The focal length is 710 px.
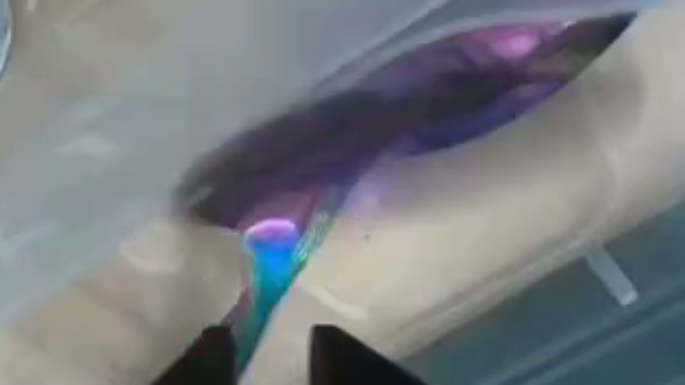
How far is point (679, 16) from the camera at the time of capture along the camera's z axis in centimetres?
16.2

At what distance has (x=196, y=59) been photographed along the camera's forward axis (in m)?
0.141

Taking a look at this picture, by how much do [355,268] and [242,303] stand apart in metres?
0.032

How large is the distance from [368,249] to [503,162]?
0.040 m

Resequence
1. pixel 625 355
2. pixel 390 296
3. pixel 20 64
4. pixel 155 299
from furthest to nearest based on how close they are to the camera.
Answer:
pixel 625 355, pixel 390 296, pixel 155 299, pixel 20 64

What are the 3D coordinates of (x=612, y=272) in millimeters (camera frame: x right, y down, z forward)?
(75, 23, 215)

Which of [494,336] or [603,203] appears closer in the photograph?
[603,203]

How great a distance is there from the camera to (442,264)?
20.2 cm

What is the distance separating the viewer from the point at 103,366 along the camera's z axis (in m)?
0.191

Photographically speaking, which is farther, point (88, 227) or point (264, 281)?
point (264, 281)

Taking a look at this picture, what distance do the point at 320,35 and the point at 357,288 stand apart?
0.267 ft

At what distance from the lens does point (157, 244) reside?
0.169 m

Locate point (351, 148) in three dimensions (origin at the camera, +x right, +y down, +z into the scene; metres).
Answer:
(0.001, -0.010, 0.161)

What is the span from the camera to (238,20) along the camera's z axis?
13.8cm

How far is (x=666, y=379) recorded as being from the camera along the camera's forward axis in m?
0.236

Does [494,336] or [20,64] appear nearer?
[20,64]

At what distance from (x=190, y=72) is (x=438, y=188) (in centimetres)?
7.0

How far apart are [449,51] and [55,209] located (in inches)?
3.65

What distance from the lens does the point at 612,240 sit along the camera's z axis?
210mm

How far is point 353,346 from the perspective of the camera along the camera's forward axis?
98 millimetres

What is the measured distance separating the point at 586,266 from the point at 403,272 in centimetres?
5.4

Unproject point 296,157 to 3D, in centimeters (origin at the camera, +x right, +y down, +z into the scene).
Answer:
(-1.1, -0.8, 15.9)

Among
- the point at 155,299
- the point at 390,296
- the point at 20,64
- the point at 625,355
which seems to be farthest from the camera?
the point at 625,355
